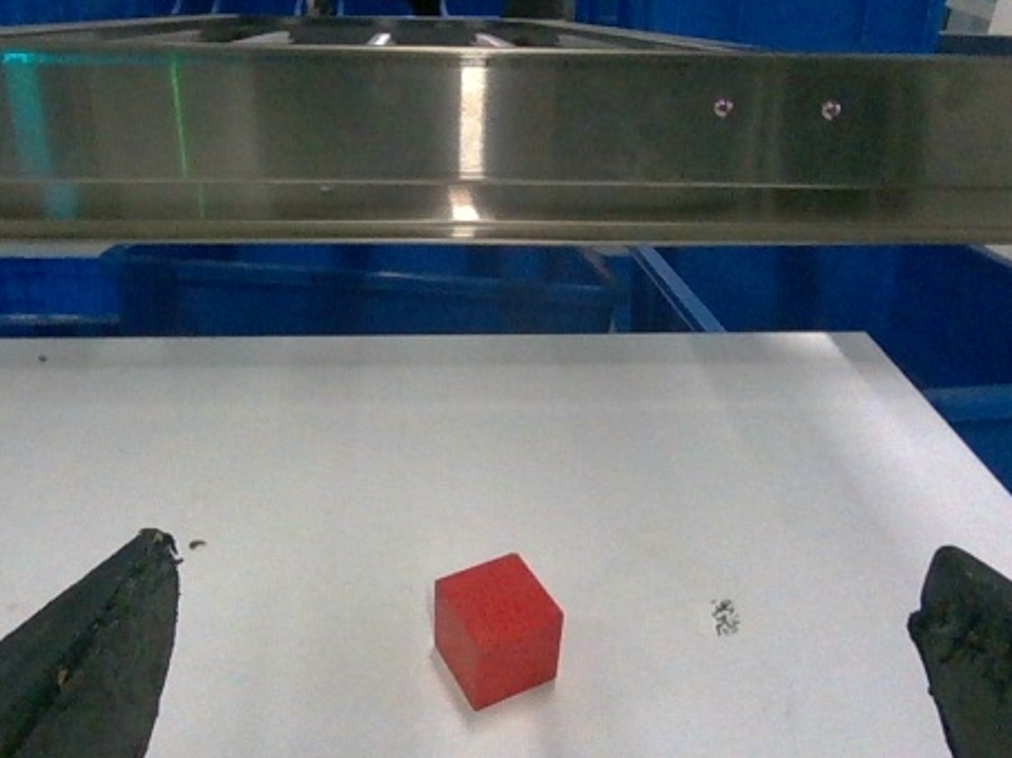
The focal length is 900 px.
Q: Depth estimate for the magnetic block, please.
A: Approximately 0.313 meters.
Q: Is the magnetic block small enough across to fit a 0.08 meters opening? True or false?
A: True
